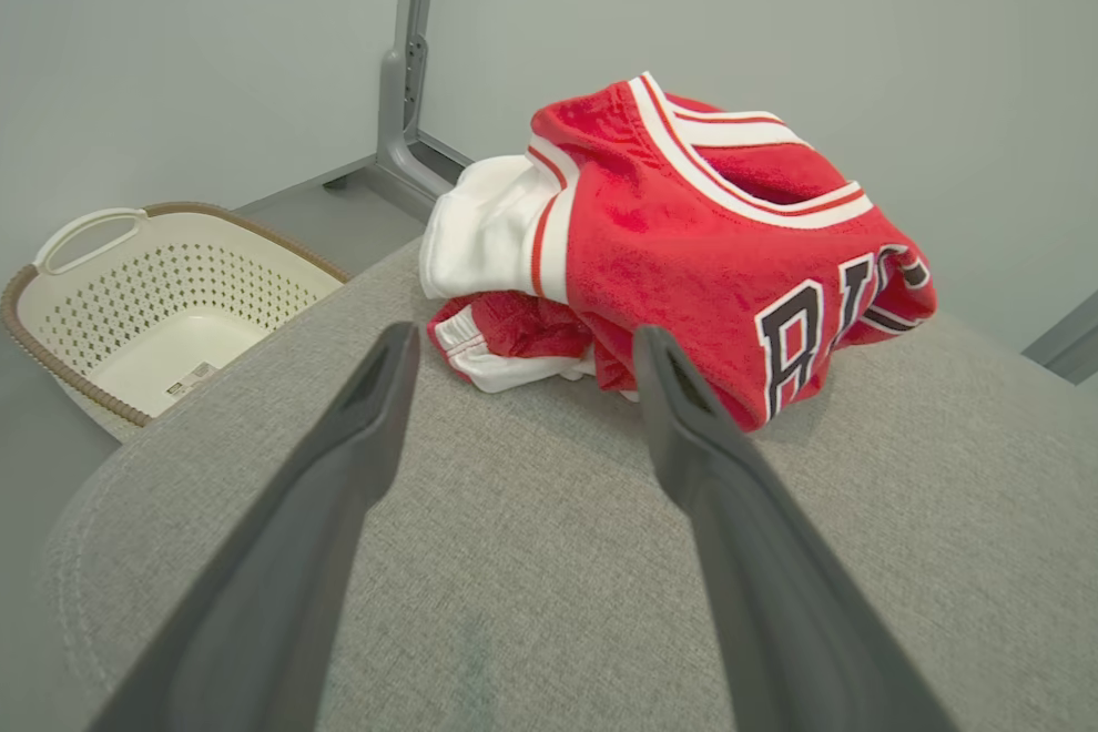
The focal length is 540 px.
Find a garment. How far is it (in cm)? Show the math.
Location: (671, 217)
Endpoints: (434, 212), (932, 285)
Size in the image = sqrt((932 - 434)^2 + (285 - 212)^2) = 503 px
True size ≈ 20.9 cm
Depth = focal length * true size / size in the image = 540 * 20.9 / 503 = 22.4 cm
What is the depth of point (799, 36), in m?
0.612
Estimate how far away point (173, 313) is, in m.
0.648
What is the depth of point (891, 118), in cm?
59.8
